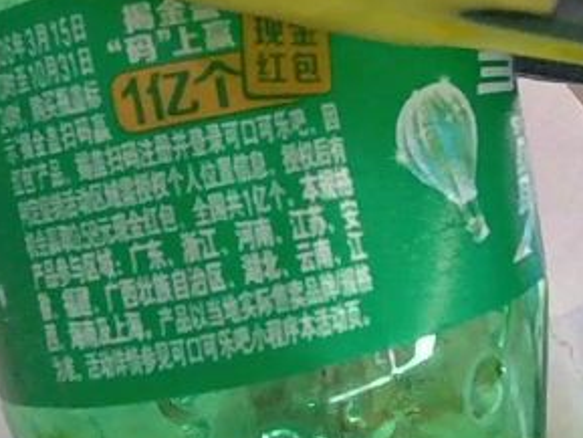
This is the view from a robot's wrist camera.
(1) The spot at (553, 247) — depth?
Solution: about 0.464 m
(2) Could you tell me how far apart the spot at (132, 336) and the spot at (511, 194) really are?
Solution: about 0.034 m
(3) Camera-to-spot at (430, 321) range?
Solution: about 0.063 m
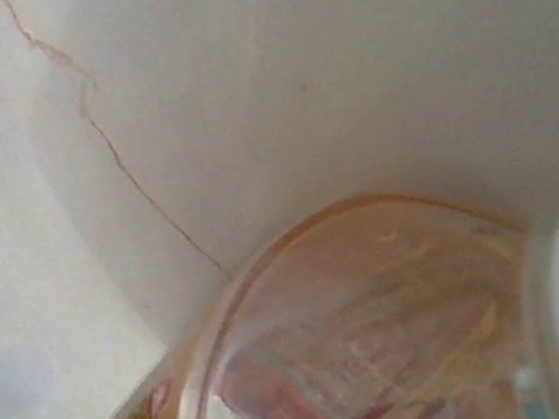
(4) The spot at (550, 167) — depth?
Solution: about 0.070 m
(5) Could you tell me how far apart the spot at (101, 263) and the spot at (378, 320) really are?
Solution: about 0.070 m
(6) Camera-to-spot at (69, 154) range?
Solution: about 0.115 m
